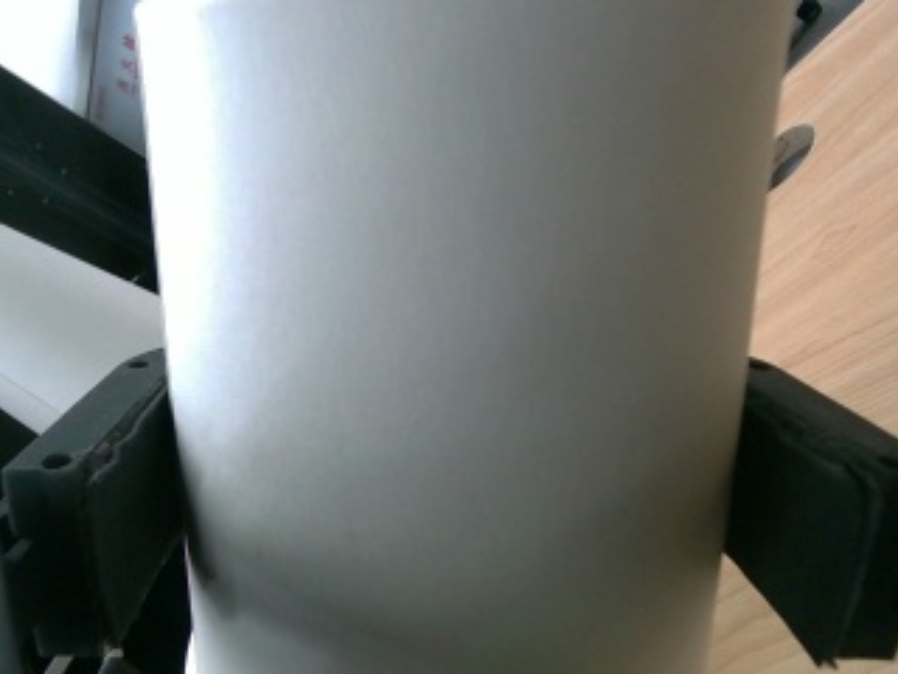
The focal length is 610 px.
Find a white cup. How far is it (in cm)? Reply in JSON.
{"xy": [458, 175], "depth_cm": 5.3}
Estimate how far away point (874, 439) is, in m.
0.07
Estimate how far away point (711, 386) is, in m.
0.07
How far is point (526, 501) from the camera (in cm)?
6.1
